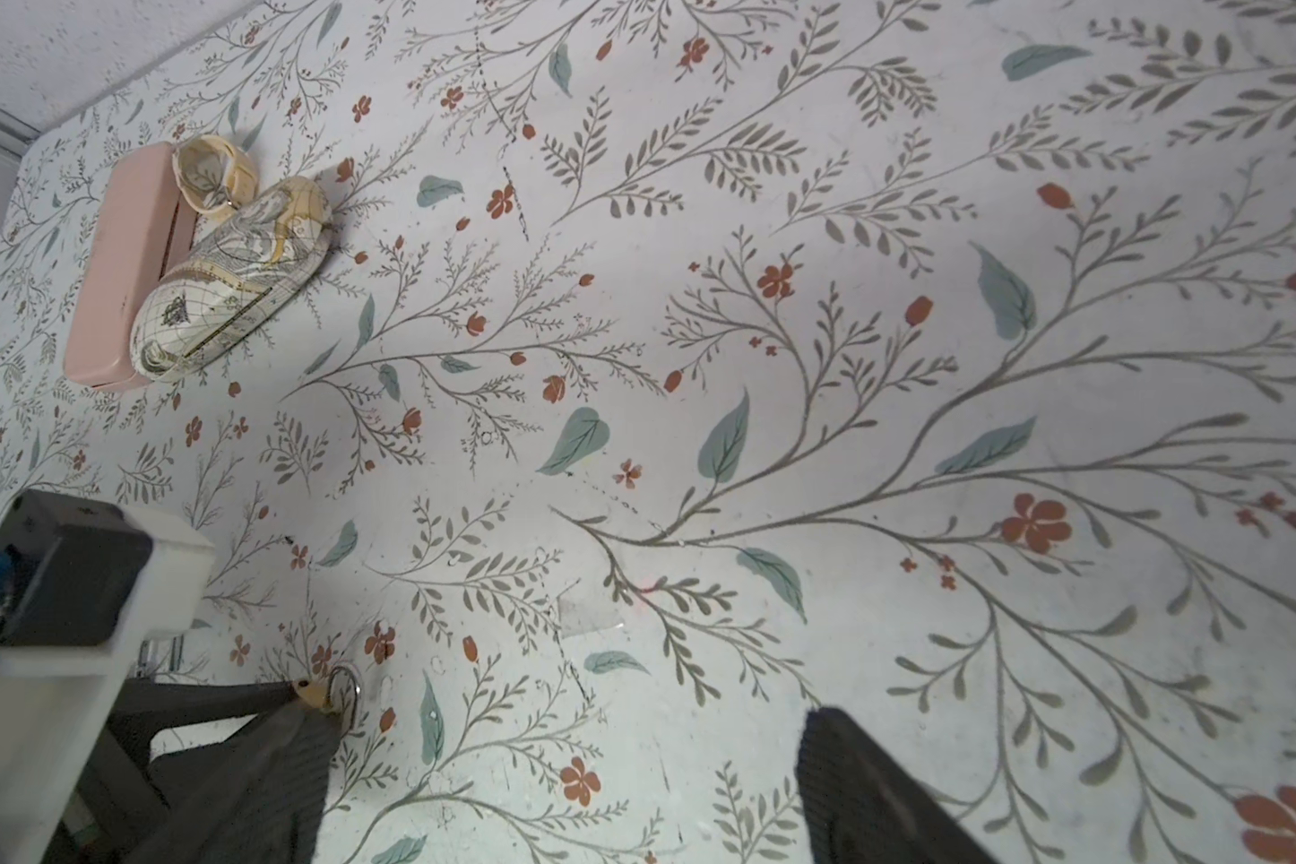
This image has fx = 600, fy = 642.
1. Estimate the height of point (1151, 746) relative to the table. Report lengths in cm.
0.0 centimetres
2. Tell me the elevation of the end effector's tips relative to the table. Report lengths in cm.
12.2 centimetres
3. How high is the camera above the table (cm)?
21.6 centimetres
